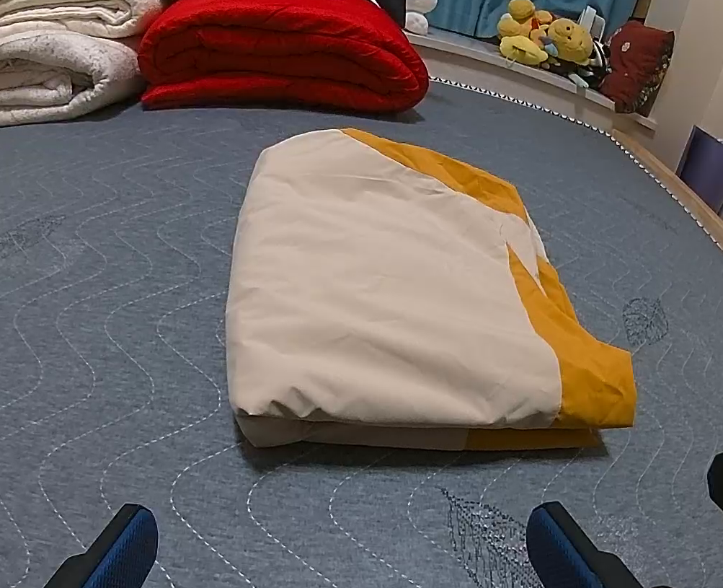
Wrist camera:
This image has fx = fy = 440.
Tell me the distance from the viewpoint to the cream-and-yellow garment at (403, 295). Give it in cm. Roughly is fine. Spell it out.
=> thirty-two centimetres
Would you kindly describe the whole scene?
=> A folded cream and yellow piece of fabric lies on a grey surface with wavy stitching and leaf designs. Behind it are a folded red bundle and some folded whitish bedding, with yellow plush toys on a ledge at the back. Two dark blue gripper tips show at the bottom of the view.
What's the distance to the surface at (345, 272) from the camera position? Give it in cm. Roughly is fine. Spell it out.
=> thirty-three centimetres
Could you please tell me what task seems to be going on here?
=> It looks like a gripper is being used to fold or handle fabric on a bed.
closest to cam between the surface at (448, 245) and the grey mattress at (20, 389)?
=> the grey mattress at (20, 389)
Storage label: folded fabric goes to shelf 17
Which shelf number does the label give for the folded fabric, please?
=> The label says the folded fabric goes to shelf 17.
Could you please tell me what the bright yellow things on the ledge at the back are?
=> Plush toys
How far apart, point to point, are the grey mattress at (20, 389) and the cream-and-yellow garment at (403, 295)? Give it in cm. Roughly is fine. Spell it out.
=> thirty-two centimetres
